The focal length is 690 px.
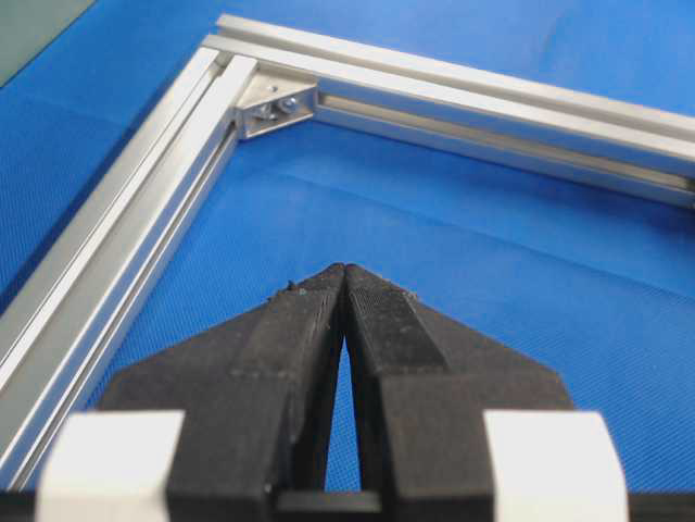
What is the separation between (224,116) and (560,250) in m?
0.16

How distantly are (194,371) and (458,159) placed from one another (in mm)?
270

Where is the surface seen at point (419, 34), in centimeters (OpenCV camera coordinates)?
(4.9, -12.8, 39.7)

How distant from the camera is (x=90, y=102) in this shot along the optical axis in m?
0.34

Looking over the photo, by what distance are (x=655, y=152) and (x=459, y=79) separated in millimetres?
92

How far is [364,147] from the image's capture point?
0.33 metres

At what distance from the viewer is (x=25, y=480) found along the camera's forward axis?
0.681ft

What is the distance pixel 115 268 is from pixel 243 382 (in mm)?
182

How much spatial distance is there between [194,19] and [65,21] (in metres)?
0.07

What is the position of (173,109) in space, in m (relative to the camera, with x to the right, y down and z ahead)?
(-0.072, -0.065, 0.306)

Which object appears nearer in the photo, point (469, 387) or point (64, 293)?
point (469, 387)

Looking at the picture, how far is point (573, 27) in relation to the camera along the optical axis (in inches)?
16.17

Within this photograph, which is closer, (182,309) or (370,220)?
(182,309)

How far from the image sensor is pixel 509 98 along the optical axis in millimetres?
322

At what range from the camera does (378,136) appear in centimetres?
33.8

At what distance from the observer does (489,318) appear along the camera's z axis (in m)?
0.27

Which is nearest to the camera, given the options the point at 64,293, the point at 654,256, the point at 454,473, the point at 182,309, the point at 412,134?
the point at 454,473

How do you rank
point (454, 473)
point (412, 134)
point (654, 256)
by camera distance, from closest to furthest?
point (454, 473)
point (654, 256)
point (412, 134)

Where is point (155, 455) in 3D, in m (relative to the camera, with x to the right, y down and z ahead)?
(-0.016, 0.018, 0.064)

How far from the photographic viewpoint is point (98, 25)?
1.265 feet

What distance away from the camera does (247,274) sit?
0.28 meters

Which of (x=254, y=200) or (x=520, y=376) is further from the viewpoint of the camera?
(x=254, y=200)

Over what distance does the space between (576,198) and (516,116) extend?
4.7 cm
